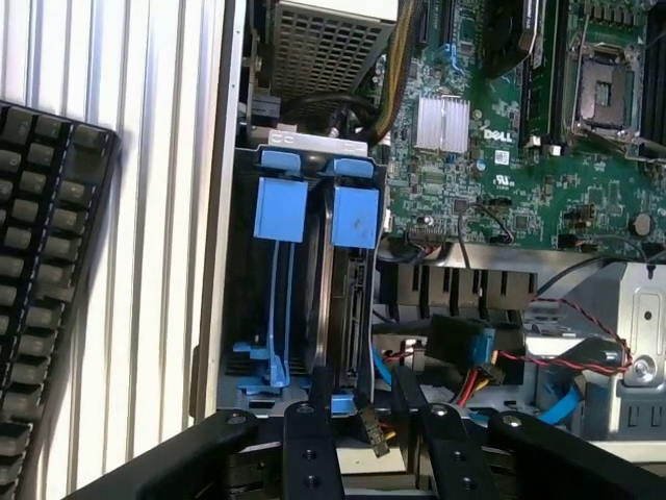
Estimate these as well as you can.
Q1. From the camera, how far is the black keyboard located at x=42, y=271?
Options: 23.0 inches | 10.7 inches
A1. 10.7 inches

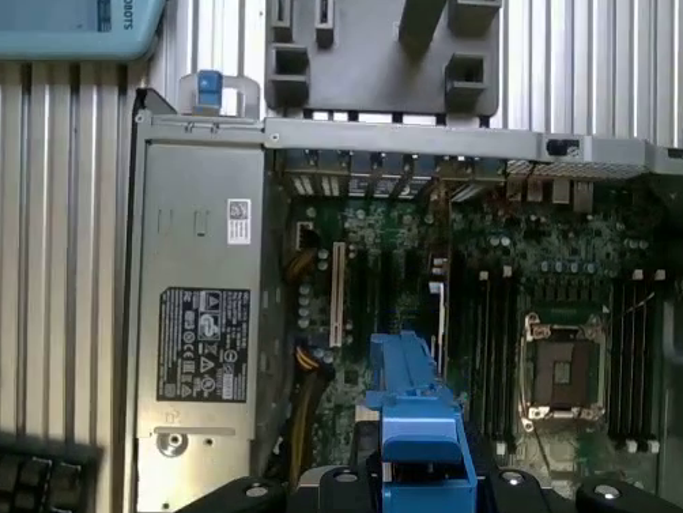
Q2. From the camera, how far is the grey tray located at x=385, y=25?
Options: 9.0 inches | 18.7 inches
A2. 18.7 inches

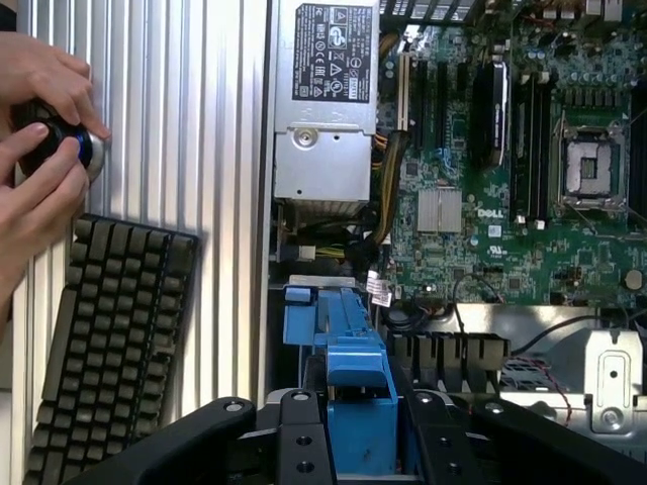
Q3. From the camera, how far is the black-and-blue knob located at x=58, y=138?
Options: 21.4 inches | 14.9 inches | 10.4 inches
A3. 14.9 inches

